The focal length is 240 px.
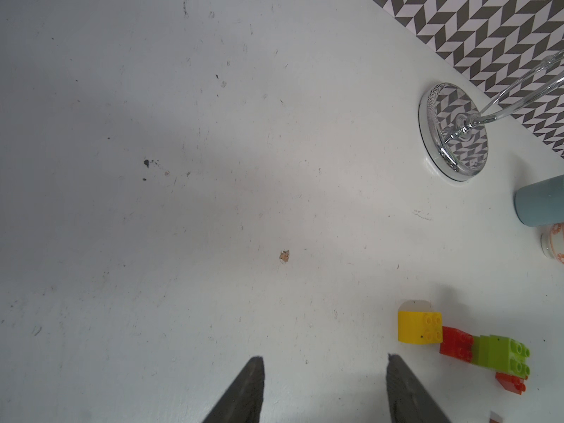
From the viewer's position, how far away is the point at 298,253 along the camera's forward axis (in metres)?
0.234

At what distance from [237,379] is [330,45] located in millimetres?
364

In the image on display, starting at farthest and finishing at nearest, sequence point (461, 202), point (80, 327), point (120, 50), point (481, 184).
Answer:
point (481, 184) > point (461, 202) > point (120, 50) > point (80, 327)

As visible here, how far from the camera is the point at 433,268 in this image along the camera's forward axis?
0.294m

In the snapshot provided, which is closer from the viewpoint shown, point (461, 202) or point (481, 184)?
point (461, 202)

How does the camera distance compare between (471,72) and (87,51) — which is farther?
(471,72)

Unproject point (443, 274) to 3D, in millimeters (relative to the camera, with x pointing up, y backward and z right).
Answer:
(-82, -299, 225)

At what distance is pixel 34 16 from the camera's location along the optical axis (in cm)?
21.0

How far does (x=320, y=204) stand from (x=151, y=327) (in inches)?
7.08

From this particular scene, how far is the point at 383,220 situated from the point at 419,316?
4.34 inches

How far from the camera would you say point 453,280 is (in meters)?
0.304

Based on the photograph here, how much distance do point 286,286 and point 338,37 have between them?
31.6 cm

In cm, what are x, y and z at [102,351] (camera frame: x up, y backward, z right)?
(-8.9, -17.2, -12.0)

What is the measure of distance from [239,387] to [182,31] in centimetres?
28.7

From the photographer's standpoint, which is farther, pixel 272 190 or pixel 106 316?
pixel 272 190

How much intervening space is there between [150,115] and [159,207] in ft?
0.247

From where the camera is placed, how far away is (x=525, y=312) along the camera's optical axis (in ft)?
1.134

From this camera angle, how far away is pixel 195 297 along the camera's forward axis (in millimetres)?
196

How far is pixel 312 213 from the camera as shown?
0.250 m

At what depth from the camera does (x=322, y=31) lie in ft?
1.049

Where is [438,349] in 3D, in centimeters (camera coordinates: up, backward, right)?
(-16.4, -26.8, 19.8)

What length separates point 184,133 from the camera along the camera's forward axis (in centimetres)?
22.5

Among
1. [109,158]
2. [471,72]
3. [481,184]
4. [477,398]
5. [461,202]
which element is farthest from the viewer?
[471,72]
